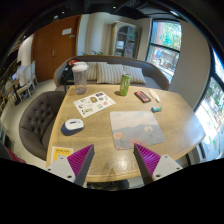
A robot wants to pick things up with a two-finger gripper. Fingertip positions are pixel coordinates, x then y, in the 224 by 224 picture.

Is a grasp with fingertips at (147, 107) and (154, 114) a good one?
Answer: No

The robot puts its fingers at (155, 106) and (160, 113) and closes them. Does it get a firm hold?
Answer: Yes

